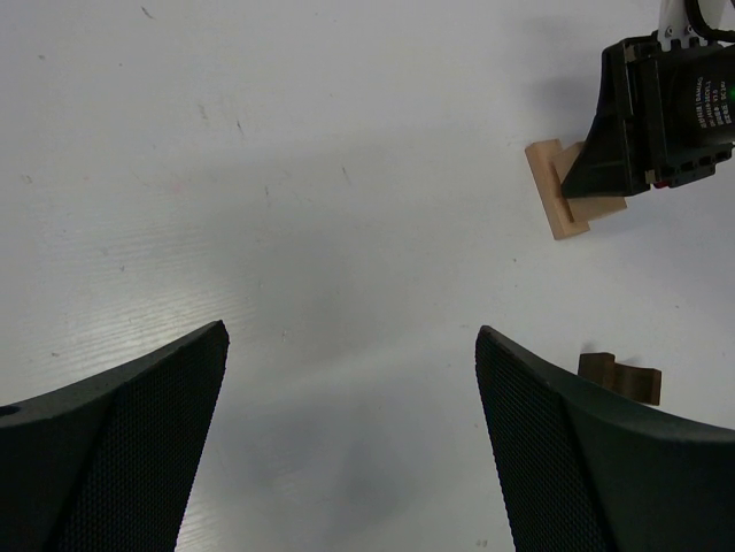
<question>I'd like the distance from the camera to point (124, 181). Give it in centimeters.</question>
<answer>30.4</answer>
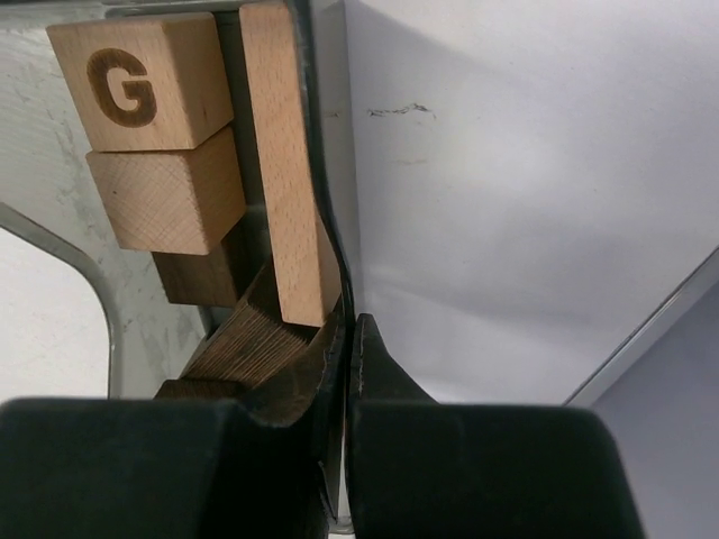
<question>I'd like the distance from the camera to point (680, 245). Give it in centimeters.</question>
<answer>15.0</answer>
